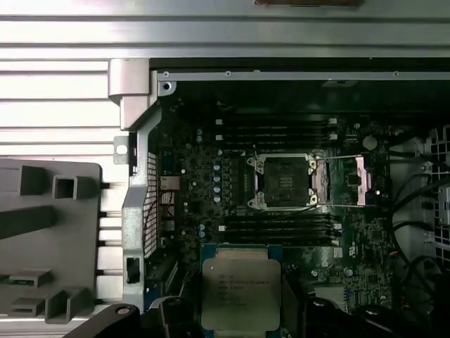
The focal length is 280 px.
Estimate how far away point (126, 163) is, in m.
0.234
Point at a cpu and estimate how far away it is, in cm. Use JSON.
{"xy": [240, 290], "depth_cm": 15.0}
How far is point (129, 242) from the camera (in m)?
0.216
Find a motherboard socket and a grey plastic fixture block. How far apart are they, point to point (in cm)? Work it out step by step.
Motherboard socket: pixel (283, 182), depth ≈ 37.0 cm
Grey plastic fixture block: pixel (42, 239), depth ≈ 37.6 cm
Offset across the image ≈ 33.4 cm
Depth offset = 37.6 − 37.0 = 0.6 cm
Total distance = √(offset across the image² + depth offset²) = √(33.4² + 0.6²) = 33.4 cm
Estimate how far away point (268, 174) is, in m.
0.369
